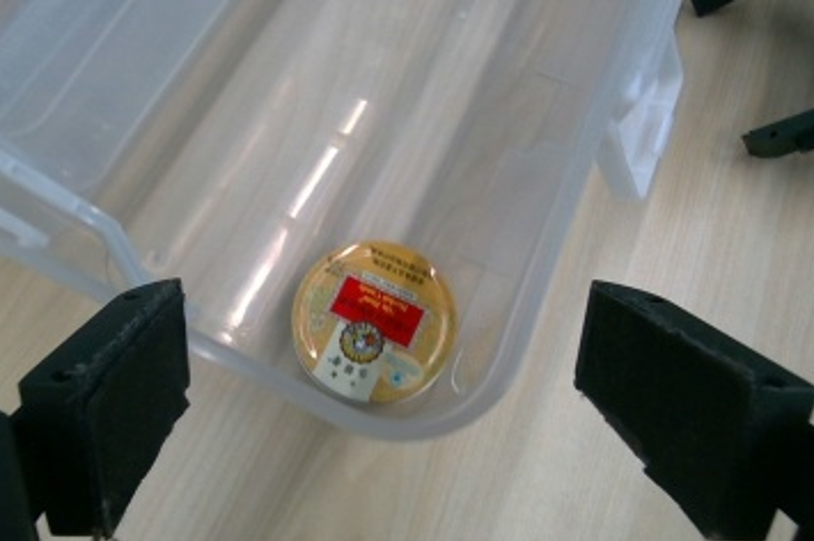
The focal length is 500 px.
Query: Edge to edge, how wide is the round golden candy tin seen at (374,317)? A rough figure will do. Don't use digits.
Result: Seven centimetres
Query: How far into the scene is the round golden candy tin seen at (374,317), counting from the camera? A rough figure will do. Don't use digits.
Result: Twenty-one centimetres
